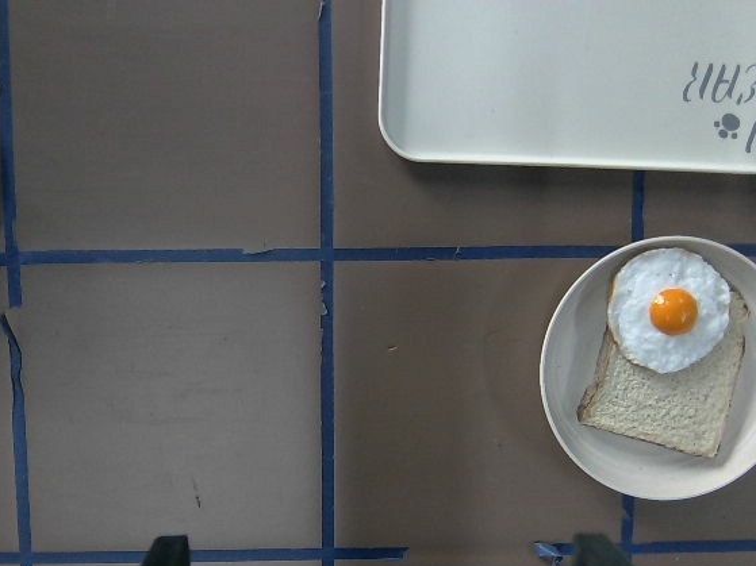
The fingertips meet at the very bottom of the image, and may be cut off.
[request] What's the distance from my viewpoint to the plate at <634, 466>?
[reply] Approx. 48.3cm.
[request] Can you tell how far the bread at <676, 411> is from the camera?
[reply] Approx. 47.4cm.
[request] Is the plate at <634, 466> sitting left or right of the fingertips?
[reply] Right.
[request] Could you work out how far sideways the hand has to go to line up with the bread at <676, 411>?
[reply] Right 25.0cm.
